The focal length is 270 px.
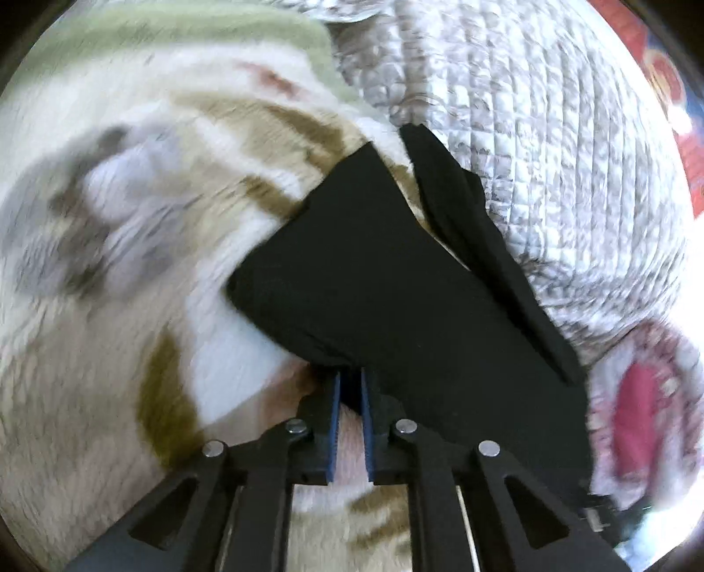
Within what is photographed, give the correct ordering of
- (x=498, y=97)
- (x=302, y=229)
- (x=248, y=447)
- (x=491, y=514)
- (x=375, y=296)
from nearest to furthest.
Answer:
(x=491, y=514) < (x=248, y=447) < (x=302, y=229) < (x=375, y=296) < (x=498, y=97)

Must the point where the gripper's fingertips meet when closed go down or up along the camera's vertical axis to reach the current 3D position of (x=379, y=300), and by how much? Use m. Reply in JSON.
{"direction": "up", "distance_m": 0.036}

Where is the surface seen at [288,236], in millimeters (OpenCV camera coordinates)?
(-24, -27, 107)

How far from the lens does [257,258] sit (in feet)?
0.301

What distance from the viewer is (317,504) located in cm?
8.2

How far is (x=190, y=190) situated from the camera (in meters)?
0.075

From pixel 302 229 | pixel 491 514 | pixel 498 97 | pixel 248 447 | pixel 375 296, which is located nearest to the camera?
pixel 491 514

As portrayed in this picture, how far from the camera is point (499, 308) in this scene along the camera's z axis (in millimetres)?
239

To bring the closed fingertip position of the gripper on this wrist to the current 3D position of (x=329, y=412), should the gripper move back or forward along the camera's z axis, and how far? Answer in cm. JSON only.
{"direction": "back", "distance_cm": 4.5}

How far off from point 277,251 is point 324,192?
52 mm

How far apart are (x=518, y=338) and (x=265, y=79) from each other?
317 mm

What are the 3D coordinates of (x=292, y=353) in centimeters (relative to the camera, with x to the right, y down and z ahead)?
(-2.1, 1.9, 10.1)

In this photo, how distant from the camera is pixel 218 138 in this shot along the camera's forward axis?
90mm

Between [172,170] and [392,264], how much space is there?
0.122m

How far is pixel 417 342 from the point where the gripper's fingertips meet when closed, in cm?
4.2

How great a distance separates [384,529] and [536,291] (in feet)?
1.596

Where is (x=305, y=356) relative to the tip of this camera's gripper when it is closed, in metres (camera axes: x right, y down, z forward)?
(-0.016, -0.014, -0.027)

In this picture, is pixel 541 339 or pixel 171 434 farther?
pixel 541 339

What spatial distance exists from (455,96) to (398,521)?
1.412 feet

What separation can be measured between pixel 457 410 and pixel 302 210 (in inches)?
5.39

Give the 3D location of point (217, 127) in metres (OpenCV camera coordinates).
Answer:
(-0.058, -0.077, 0.091)

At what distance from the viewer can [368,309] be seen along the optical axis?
130 millimetres

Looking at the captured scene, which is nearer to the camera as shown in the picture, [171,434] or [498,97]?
[171,434]

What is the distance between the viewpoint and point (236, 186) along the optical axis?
8.8 centimetres

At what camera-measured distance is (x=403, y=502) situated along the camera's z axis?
100 mm

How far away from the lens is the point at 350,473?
3.81 inches
